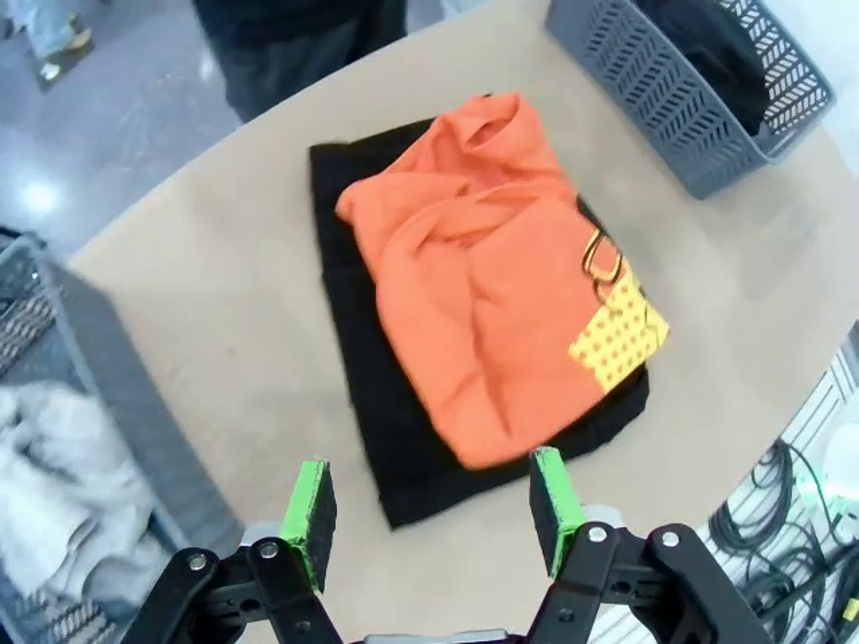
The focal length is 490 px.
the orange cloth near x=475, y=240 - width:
0.176 meters
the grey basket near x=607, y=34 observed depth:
0.409 meters
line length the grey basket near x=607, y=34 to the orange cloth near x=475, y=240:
0.278 meters
